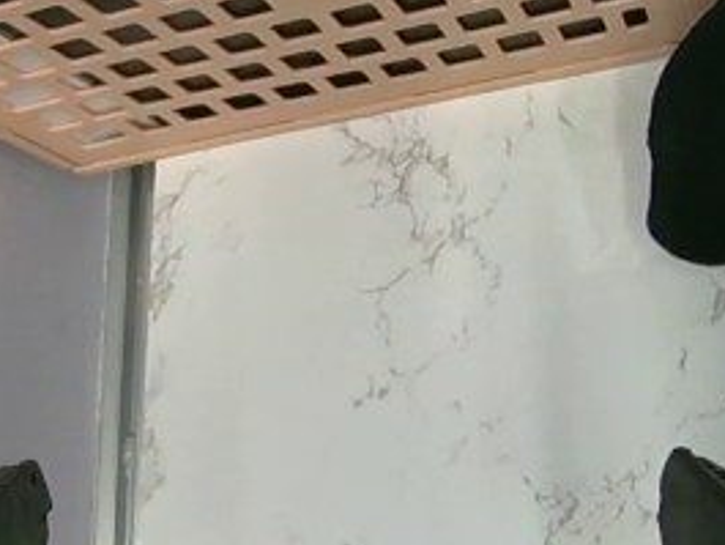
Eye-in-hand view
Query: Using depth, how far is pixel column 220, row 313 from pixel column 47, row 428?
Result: Just about 9.6 cm.
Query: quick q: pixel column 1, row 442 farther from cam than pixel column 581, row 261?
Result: yes
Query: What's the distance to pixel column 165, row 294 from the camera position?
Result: I'd say 42.5 cm.
